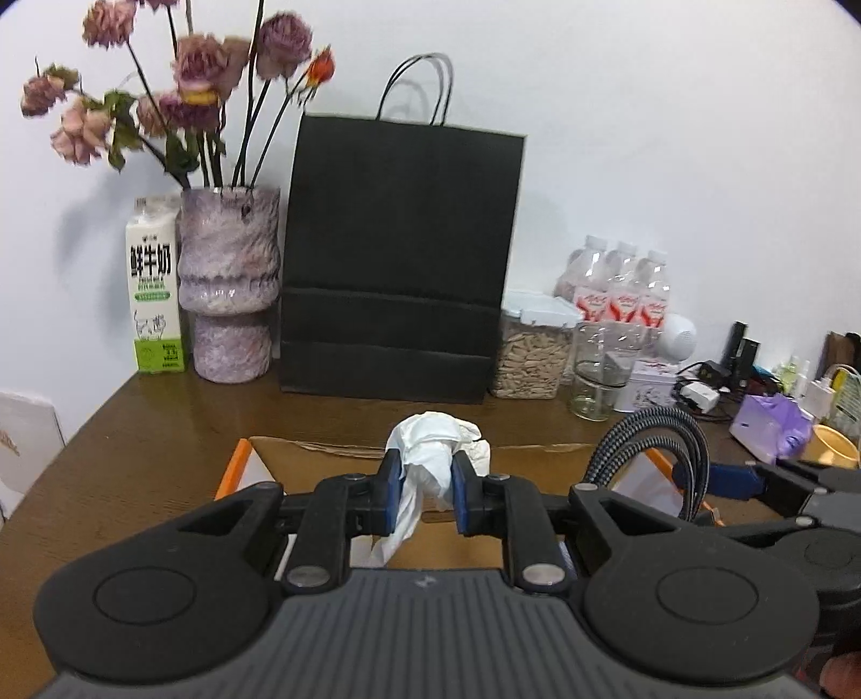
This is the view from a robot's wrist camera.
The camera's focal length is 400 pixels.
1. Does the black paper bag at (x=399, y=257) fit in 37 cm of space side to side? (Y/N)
Y
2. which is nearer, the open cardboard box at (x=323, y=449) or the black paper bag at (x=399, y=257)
open cardboard box
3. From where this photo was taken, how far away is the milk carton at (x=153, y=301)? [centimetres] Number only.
42.4
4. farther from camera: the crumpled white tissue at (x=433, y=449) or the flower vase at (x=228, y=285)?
flower vase
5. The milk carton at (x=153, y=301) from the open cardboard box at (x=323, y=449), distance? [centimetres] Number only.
34.4
